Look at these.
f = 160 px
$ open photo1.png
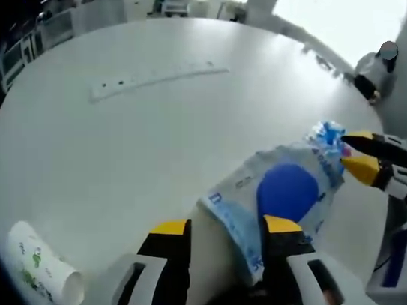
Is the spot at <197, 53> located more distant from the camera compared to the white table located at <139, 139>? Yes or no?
yes
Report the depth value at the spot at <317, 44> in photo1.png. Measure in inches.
about 52.8 inches
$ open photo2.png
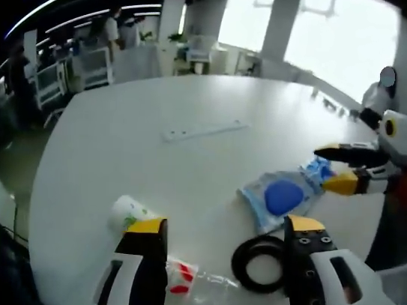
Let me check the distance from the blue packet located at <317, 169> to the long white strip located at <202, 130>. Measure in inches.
about 14.2 inches
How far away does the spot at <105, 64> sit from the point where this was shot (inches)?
about 64.1 inches
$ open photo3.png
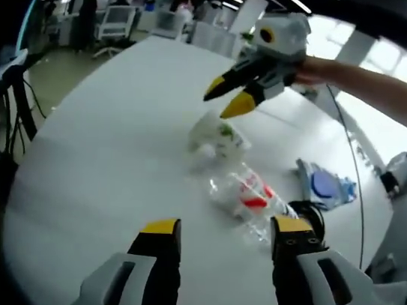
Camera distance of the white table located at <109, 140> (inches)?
about 8.4 inches
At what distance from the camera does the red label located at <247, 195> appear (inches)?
about 6.8 inches
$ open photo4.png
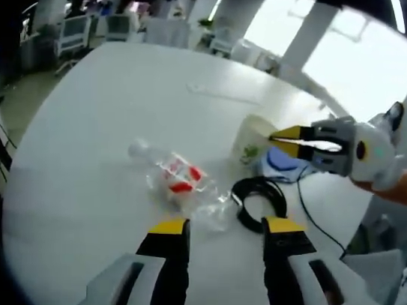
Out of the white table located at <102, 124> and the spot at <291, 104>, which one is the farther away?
the spot at <291, 104>
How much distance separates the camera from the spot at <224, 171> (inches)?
about 11.4 inches
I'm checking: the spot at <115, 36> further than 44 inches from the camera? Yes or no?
yes
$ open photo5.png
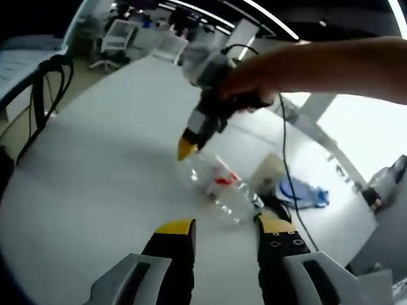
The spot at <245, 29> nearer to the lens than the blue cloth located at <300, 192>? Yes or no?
no
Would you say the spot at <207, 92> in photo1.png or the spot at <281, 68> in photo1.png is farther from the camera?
the spot at <281, 68> in photo1.png
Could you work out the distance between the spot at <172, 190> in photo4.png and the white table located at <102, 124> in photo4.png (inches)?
about 8.3 inches
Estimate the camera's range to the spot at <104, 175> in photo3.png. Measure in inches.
about 7.0 inches
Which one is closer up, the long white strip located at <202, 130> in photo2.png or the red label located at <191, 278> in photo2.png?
the red label
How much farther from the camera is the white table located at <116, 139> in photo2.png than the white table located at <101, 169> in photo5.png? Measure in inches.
7.9 inches
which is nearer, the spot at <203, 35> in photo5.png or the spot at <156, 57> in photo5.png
the spot at <156, 57> in photo5.png
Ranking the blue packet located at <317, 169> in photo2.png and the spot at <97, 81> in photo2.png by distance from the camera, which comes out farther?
the spot at <97, 81> in photo2.png
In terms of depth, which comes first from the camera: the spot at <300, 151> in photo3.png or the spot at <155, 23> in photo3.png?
the spot at <300, 151> in photo3.png
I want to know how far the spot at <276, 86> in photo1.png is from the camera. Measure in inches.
about 13.4 inches
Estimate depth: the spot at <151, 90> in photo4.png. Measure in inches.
about 15.8 inches
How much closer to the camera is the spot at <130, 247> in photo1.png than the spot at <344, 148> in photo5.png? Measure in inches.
65.6 inches
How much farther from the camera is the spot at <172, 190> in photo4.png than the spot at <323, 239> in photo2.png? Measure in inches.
4.8 inches
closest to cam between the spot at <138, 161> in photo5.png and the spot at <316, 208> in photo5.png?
the spot at <138, 161> in photo5.png
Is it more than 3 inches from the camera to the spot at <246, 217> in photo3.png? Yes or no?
yes
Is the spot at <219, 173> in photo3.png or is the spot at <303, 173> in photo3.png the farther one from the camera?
the spot at <303, 173> in photo3.png
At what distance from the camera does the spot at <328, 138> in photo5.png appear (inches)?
about 82.8 inches
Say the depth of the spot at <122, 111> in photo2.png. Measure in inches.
about 20.8 inches
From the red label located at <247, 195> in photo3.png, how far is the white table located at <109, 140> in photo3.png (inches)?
about 8.3 inches
